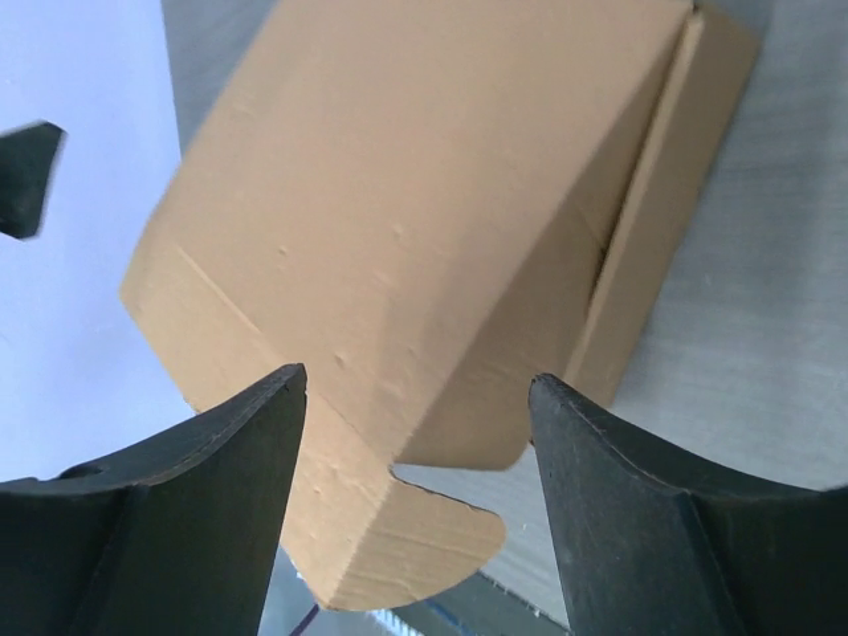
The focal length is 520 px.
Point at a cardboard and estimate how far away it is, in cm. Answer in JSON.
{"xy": [390, 211], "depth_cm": 20.5}
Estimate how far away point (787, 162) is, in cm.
20.1
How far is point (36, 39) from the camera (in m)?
0.614
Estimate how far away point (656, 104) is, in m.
0.173
